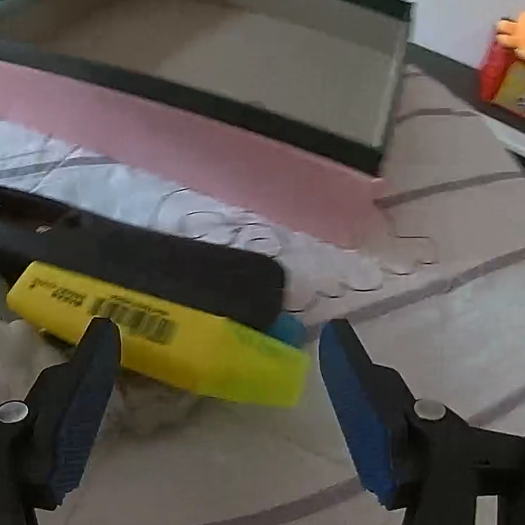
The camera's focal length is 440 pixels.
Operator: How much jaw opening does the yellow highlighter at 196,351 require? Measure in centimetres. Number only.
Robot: 2.4
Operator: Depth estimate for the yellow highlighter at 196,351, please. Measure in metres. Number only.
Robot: 0.123
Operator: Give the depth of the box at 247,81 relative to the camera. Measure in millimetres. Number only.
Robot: 289
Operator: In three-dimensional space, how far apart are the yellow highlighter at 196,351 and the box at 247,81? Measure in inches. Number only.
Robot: 8.5
